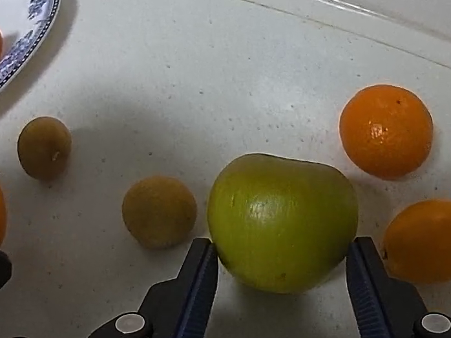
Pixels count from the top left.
**A mislabeled point sits on the yellow fruit at <159, 208> although it was supposed to mark the green apple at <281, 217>. Is the mistake an offset to the right or left?**
left

**If a sheet slid horizontally across the camera's lens and covered the yellow fruit at <159, 208> before the orange at <385, 124>, which side did it come in from, left or right?**
left

**If you index the photo as a matrix with rows counted from the top, does the orange at <385, 124> sit in a later row than the green apple?**
no

**In a left-right flipped copy of this picture, which side would the green apple be on relative to the orange at <385, 124>, left or right?**
right

